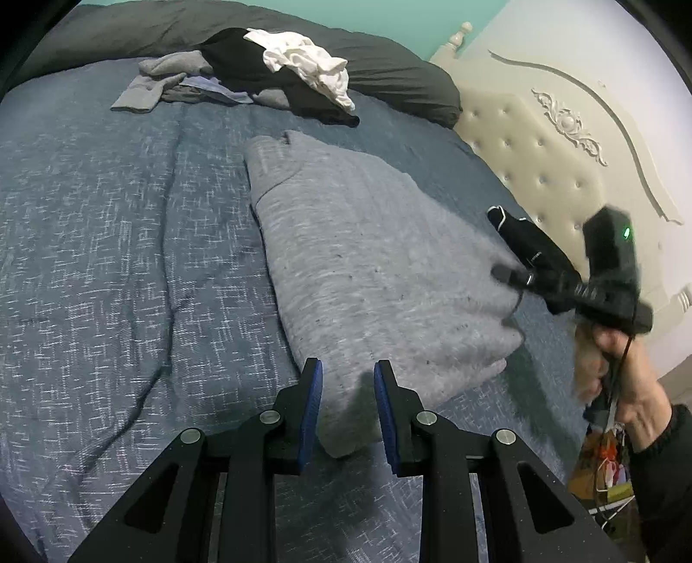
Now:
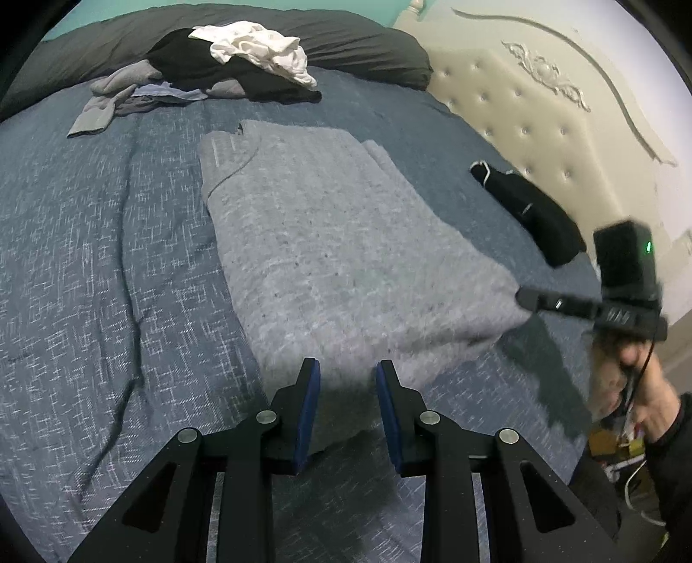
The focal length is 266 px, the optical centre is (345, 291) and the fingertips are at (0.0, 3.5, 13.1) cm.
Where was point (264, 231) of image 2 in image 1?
[318, 242]
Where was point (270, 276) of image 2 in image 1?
[324, 285]
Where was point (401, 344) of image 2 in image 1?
[437, 357]
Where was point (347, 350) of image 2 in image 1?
[393, 359]
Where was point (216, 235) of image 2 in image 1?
[265, 240]
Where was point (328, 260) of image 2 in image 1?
[378, 275]
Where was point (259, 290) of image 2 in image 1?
[313, 297]
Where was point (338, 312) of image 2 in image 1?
[388, 324]
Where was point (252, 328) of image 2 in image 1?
[303, 331]
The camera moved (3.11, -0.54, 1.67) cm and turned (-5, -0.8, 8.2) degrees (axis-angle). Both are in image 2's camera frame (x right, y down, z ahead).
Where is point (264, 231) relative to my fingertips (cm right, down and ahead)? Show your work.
Same point in image 1: (318, 242)
Lens distortion: too large to triangulate
Depth by eye ≈ 16.6 cm
Right of the camera ≈ -5.3 cm
Down from the camera ≈ -3.9 cm
Offset = (right, down, depth) − fingertips = (-5.3, -3.9, 16.6) − (0.0, 3.5, 13.1) = (-5.3, -7.4, 3.5) cm
If I closed now, would that point be between the fingertips? no
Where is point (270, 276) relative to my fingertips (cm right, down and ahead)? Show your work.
Same point in image 1: (324, 285)
Lens distortion: small
Corrected for the turn = (324, 285) rotated by (5, 0.8, -8.2) degrees = (325, 265)
Parallax in x = 325 − 270 = 55 px
Pixels from centre = 325 − 345 = -20 px
Depth = (focal length × move right − pixels from centre × move ahead) ÷ parallax = (266 × 3.11 − (-20) × 1.67) ÷ 55 = (827.26 − (-33.4)) ÷ 55 = 860.66 ÷ 55 = 15.6 cm
Right of the camera = (x − centre x) × depth ÷ focal length = (270 − 345) × 15.6 ÷ 266 = -4.4 cm
Down from the camera = (y − centre y) × depth ÷ focal length = (276 − 291) × 15.6 ÷ 266 = -0.9 cm
Offset = (right, down, depth) − fingertips = (-4.4, -0.9, 15.6) − (0.0, 3.5, 13.1) = (-4.4, -4.4, 2.5) cm
If I closed now, would that point be between the fingertips? no
